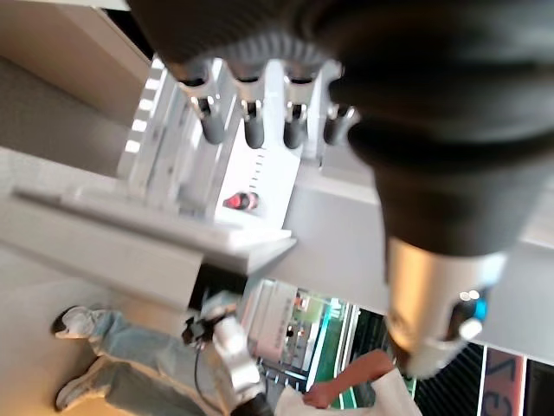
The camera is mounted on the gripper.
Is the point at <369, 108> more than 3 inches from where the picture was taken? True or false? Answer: false
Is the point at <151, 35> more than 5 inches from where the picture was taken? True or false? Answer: false
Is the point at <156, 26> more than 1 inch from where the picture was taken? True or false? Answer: true
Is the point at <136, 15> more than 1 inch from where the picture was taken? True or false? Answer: true
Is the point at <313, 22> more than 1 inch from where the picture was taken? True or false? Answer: true
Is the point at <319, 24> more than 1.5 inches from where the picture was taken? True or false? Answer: true
